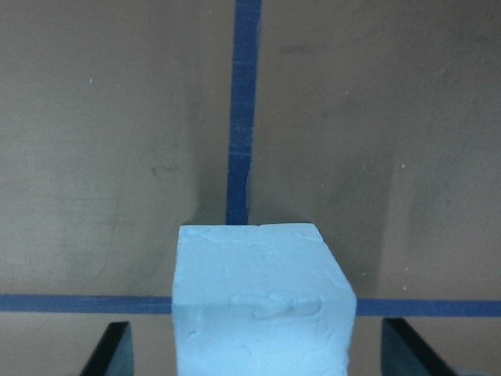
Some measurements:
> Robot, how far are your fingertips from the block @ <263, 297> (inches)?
1.3 in
